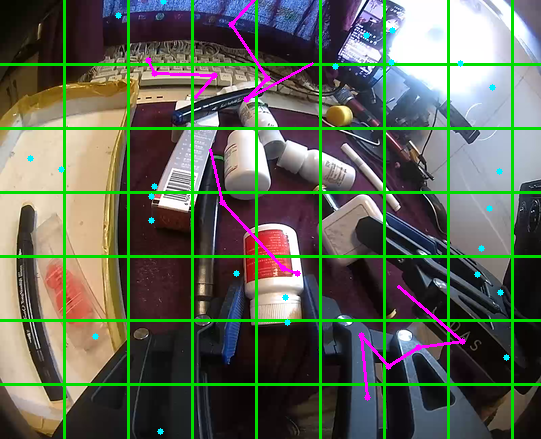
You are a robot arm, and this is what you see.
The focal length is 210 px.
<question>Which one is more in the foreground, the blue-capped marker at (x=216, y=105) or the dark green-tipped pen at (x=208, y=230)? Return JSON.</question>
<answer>{"result": "dark green-tipped pen"}</answer>
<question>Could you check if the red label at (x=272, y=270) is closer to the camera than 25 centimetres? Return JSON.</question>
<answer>{"result": true}</answer>
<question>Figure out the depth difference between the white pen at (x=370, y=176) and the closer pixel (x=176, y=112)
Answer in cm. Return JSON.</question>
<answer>{"result_cm": 12.3}</answer>
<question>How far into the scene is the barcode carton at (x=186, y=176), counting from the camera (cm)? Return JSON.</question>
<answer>{"result_cm": 12.6}</answer>
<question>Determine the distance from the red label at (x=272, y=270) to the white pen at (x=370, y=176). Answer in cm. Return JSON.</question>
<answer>{"result_cm": 23.9}</answer>
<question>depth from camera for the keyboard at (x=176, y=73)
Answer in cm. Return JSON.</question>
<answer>{"result_cm": 19.5}</answer>
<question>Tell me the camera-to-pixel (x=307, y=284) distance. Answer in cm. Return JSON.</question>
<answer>{"result_cm": 10.5}</answer>
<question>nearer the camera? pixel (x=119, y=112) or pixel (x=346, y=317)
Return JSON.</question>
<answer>{"result": "pixel (x=346, y=317)"}</answer>
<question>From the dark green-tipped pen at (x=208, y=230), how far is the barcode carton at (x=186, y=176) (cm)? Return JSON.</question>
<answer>{"result_cm": 3.9}</answer>
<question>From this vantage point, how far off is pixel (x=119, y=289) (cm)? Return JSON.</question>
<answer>{"result_cm": 9.3}</answer>
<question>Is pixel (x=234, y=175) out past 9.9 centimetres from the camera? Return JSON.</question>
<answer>{"result": true}</answer>
